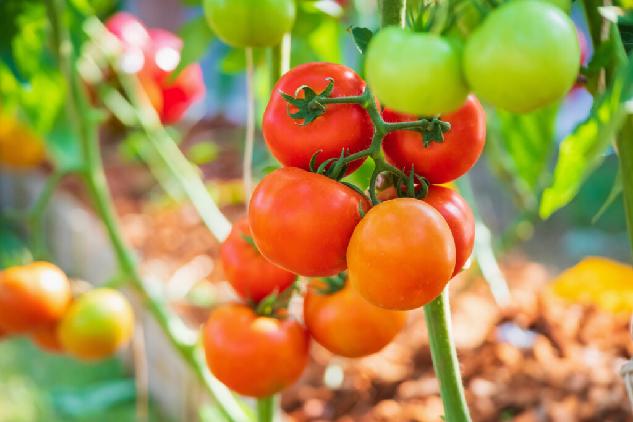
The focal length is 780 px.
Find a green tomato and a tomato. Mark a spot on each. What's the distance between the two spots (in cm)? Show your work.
Green tomato: at (416, 71), depth ≈ 39.6 cm
Tomato: at (304, 221), depth ≈ 49.2 cm
Gap across the image ≈ 9.7 cm
Depth gap = 49.2 - 39.6 = 9.6 cm
Straight-line distance = √(gap across the image² + depth gap²) = √(9.7² + 9.6²) = 13.6 cm
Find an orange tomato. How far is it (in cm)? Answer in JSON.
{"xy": [400, 255], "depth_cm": 47.1}
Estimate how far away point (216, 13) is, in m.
0.622
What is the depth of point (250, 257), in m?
0.701
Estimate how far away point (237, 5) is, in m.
0.611
